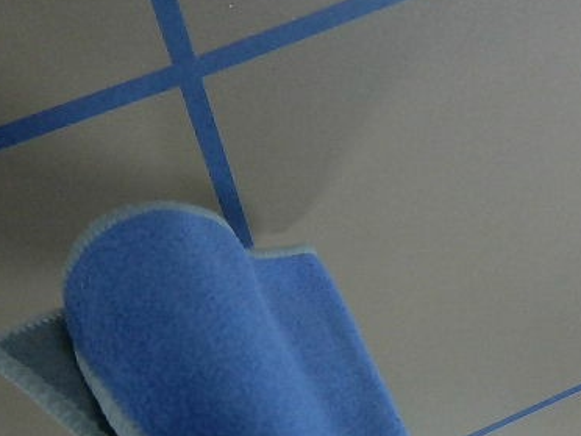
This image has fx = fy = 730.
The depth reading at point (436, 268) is 0.450 m.
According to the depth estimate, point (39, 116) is 0.304 m from the camera.
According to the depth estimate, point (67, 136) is 0.313 m from the camera.
